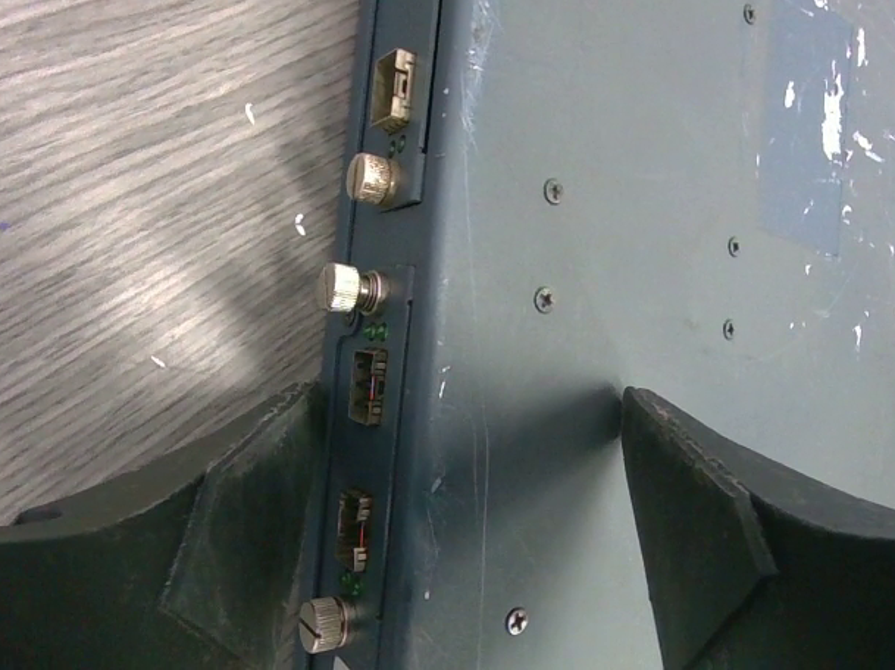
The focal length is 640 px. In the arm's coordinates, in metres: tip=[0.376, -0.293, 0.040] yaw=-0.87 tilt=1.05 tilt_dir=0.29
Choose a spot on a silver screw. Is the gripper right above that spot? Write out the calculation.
Silver screw: pixel (518, 619)
Going straight down, the gripper lands at: (469, 397)
Gap right in the image ≈ -0.001 m
Gap up in the image ≈ -0.043 m
Image right, in the arm's axes = (cos(yaw), sin(yaw)) = (cos(-0.87), sin(-0.87)) = (0.645, -0.764)
Image up, in the arm's axes = (-sin(yaw), cos(yaw)) = (0.764, 0.645)
Move = gap right · image right + gap up · image up = -0.001 · (0.645, -0.764) + (-0.043) · (0.764, 0.645) = (-0.033, -0.027) m
Goal = tip + move = (0.376, -0.293) + (-0.033, -0.027) = (0.343, -0.320) m
Length of the move = √((-0.033)² + (-0.027)²) = 0.043 m
Lined up (within 0.02 m)? 0.043 ≥ 0.02, so no
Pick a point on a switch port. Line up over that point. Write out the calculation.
Switch port: pixel (357, 501)
Going straight down, the gripper lands at: (469, 397)
Gap right in the image ≈ -0.032 m
Gap up in the image ≈ -0.018 m
Image right, in the arm's axes = (cos(yaw), sin(yaw)) = (cos(-0.87), sin(-0.87)) = (0.645, -0.764)
Image up, in the arm's axes = (-sin(yaw), cos(yaw)) = (0.764, 0.645)
Move = gap right · image right + gap up · image up = -0.032 · (0.645, -0.764) + (-0.018) · (0.764, 0.645) = (-0.034, 0.013) m
Goal = tip + move = (0.376, -0.293) + (-0.034, 0.013) = (0.342, -0.280) m
Length of the move = √((-0.034)² + 0.013²) = 0.036 m
Already lined up (within 0.02 m)? 0.036 ≥ 0.02, so no
